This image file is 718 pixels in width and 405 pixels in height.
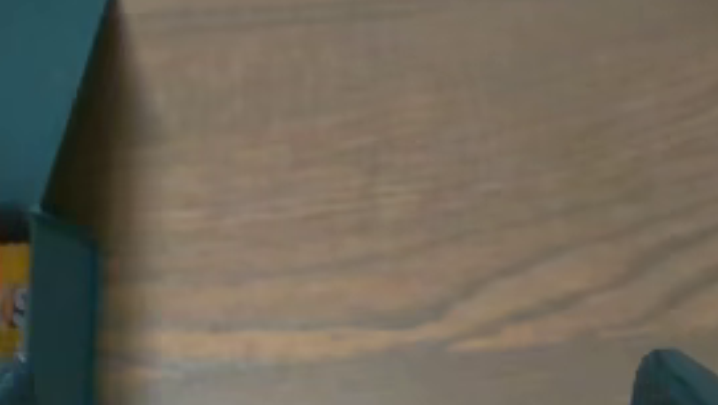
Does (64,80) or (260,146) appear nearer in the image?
(64,80)

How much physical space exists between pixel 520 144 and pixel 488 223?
0.156 feet

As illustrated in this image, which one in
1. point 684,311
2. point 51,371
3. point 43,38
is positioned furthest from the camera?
point 43,38

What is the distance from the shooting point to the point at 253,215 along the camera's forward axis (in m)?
0.48

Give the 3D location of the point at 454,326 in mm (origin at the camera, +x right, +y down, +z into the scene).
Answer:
(48, 63, 457)

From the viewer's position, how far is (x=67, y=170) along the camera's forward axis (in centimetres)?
49.1

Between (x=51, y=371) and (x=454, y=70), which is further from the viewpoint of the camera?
(x=454, y=70)

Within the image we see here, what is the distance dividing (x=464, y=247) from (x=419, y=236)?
24 millimetres

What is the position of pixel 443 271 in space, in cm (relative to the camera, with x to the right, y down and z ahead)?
(4.4, 3.5, 46.3)

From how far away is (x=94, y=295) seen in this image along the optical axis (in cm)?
46.9

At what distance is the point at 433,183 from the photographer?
47.3cm

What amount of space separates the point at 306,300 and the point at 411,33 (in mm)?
163

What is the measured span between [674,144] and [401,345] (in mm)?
181

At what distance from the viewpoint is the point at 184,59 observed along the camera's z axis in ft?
1.64

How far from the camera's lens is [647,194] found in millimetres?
463

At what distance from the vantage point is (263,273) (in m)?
0.47

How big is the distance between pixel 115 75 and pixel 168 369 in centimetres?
17.3

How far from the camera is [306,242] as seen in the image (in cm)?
47.2

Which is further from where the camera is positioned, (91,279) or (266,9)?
(266,9)

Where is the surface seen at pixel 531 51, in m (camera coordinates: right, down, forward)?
(0.097, -0.086, 0.485)

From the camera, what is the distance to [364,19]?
0.50m

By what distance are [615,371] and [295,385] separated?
0.531 feet

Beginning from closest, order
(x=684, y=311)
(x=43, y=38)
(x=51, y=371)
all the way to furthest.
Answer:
(x=51, y=371) → (x=684, y=311) → (x=43, y=38)
